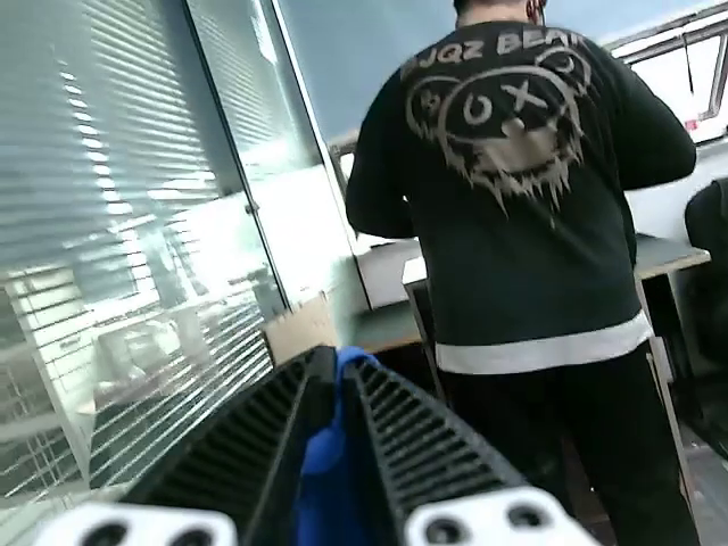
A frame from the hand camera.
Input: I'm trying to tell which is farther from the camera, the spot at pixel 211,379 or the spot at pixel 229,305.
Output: spot at pixel 229,305
